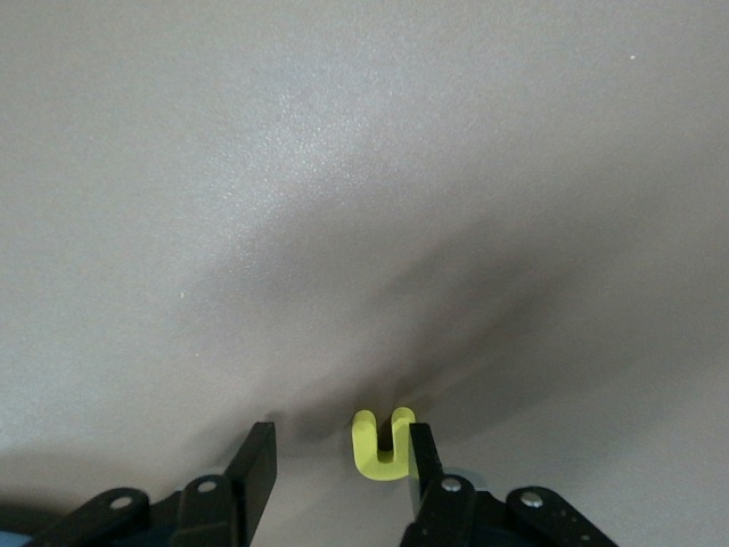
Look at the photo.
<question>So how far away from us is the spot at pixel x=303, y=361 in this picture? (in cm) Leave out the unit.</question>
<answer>15.8</answer>
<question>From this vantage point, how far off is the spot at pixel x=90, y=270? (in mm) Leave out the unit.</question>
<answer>154</answer>
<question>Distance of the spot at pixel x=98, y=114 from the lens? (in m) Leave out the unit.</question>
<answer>0.145</answer>
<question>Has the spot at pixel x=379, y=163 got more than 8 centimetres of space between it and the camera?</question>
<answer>yes</answer>
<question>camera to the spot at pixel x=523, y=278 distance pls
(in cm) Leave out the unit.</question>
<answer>15.2</answer>
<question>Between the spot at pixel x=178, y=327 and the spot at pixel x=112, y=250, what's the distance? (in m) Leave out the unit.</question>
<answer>0.035</answer>
